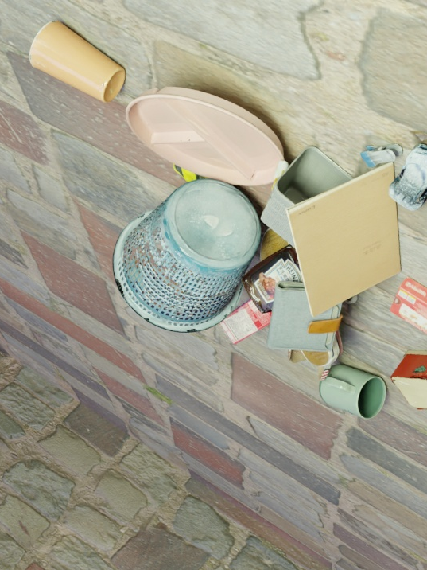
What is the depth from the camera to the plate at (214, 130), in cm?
101.2
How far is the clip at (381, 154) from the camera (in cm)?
89.7
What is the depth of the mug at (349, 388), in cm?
136.3
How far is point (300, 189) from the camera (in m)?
0.960
